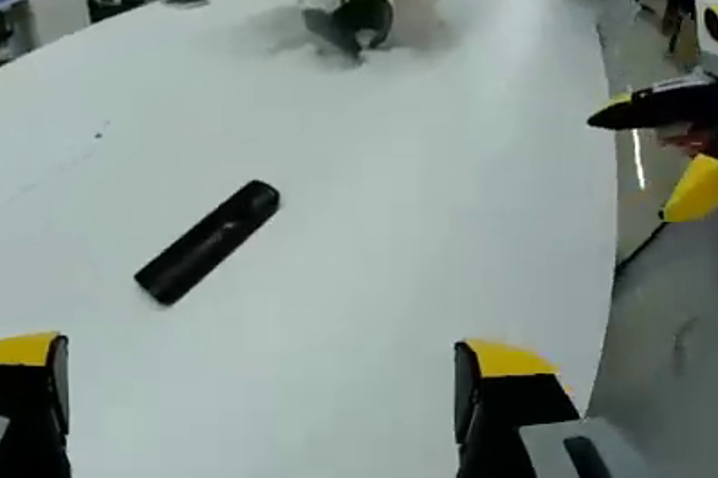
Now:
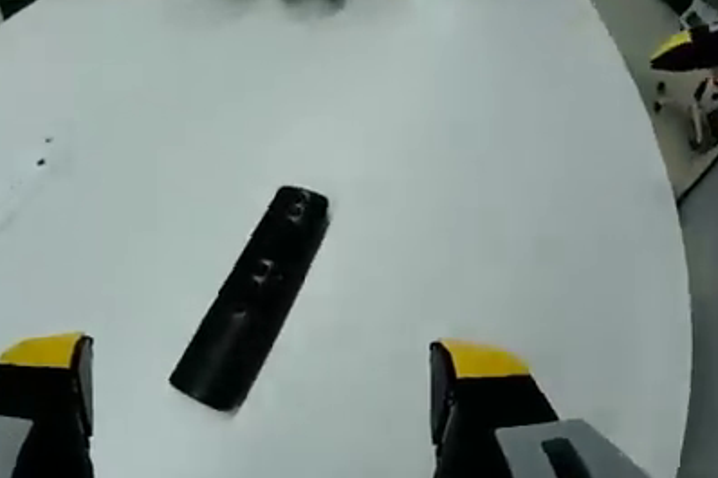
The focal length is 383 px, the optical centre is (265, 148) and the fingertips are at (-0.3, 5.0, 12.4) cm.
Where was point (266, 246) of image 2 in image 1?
[228, 212]
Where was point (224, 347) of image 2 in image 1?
[179, 263]
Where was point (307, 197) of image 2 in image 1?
[268, 190]
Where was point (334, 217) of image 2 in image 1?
[281, 207]
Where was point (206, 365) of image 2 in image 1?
[165, 273]
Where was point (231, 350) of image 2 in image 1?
[183, 266]
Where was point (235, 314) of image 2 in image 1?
[197, 246]
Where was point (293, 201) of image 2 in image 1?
[258, 190]
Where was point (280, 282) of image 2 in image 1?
[229, 235]
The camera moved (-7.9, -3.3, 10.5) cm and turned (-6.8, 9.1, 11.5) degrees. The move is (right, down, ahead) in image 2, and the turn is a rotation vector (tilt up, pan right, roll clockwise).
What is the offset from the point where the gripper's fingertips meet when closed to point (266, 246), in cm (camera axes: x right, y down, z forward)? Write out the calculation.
In image 1: (228, 212)
Lens distortion: small
With the camera's turn undone = (228, 212) rotated by (6.8, -9.1, -11.5) degrees = (176, 180)
Shift in x = 176 - 266 = -90 px
Pixels from centre = 176 - 265 = -89 px
Depth = (focal length * move right - pixels from centre * move ahead) / shift = (383 * (-7.9) - (-89) * 10.5) / (-90) = (-3025.7 - (-934.5)) / (-90) = -2091.2 / (-90) = 23.2 cm
Right of the camera ~ 0.0 cm
Down from the camera ~ 6.1 cm
From the fingertips = (right, down, depth) - fingertips = (0.0, 6.1, 23.2) - (-0.3, 5.0, 12.4) = (0.3, 1.1, 10.8) cm
Is that point where the fingertips would close? no
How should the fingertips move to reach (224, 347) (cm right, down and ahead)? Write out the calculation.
In image 1: (179, 263)
Lens distortion: too large to triangulate
Depth ~ 18.9 cm
Right of the camera ~ -2.2 cm
Down from the camera ~ 10.9 cm
From the fingertips = (right, down, depth) - fingertips = (-2.2, 10.9, 18.9) - (-0.3, 5.0, 12.4) = (-1.9, 5.9, 6.5) cm
Is that point where the fingertips would close? no
